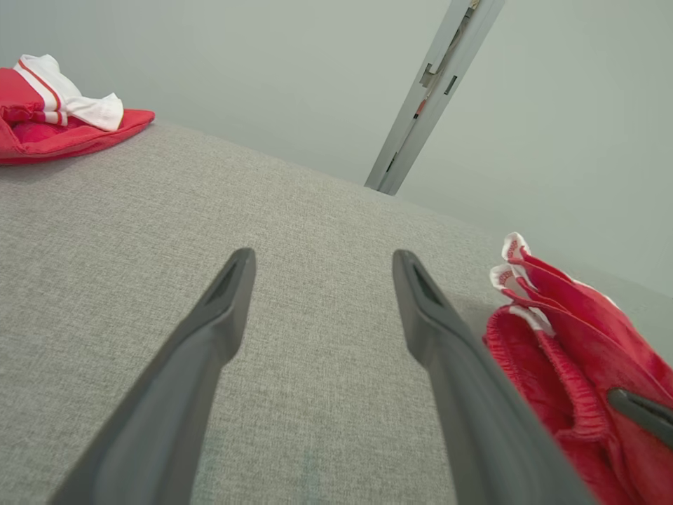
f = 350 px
<question>Kindly provide the distance between the garment located at x=573, y=351 and pixel x=642, y=487. Reply in plain English.</question>
<answer>As the crow flies, the garment located at x=573, y=351 to pixel x=642, y=487 is 6.9 centimeters.</answer>
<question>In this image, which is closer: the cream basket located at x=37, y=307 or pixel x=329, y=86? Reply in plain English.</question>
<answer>This photo doesn't show any cream basket.</answer>
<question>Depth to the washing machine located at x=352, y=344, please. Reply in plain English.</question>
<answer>The camera can't see the washing machine from here.</answer>
